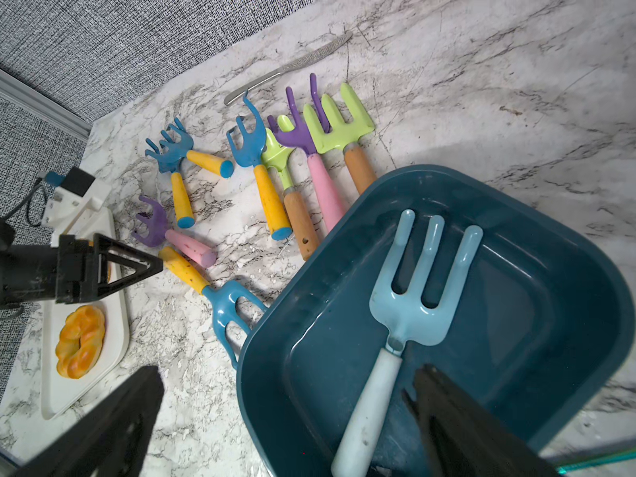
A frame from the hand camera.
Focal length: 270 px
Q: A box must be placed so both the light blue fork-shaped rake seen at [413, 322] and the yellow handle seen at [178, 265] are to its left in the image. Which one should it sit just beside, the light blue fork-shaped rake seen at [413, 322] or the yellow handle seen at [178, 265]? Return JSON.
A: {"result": "the light blue fork-shaped rake"}
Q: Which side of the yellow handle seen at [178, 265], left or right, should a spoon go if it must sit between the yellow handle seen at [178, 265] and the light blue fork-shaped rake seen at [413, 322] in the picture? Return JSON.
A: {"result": "right"}
